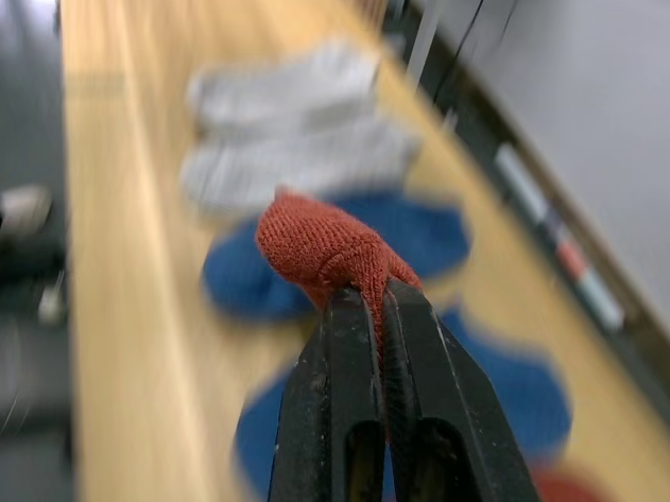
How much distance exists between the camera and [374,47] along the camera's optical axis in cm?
45.0

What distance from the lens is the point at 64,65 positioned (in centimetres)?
37.1

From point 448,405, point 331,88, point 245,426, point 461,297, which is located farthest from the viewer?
point 331,88

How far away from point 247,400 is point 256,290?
62mm

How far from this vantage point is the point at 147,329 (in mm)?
248

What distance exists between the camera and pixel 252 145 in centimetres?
32.1

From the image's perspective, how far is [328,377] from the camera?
64 mm

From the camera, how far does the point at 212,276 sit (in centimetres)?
24.6

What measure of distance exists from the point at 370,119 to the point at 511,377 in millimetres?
241

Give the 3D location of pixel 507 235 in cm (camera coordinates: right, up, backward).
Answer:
(13.3, 1.2, -32.0)

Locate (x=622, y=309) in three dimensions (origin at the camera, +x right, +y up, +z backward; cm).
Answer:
(73.0, -14.8, -104.3)

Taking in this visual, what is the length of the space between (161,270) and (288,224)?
19.2 centimetres

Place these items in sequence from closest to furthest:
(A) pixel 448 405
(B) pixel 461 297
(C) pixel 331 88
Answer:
(A) pixel 448 405
(B) pixel 461 297
(C) pixel 331 88

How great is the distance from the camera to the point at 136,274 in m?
0.27

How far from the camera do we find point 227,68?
0.39 meters

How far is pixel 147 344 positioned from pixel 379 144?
0.754ft

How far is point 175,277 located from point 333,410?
0.763 ft

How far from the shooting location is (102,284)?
0.852ft

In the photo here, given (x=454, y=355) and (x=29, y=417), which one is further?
(x=29, y=417)

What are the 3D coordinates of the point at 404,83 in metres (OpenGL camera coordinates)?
(0.070, 0.171, -0.421)

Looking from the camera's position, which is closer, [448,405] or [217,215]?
[448,405]

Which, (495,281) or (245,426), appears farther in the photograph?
(495,281)

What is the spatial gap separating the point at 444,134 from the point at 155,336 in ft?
0.96
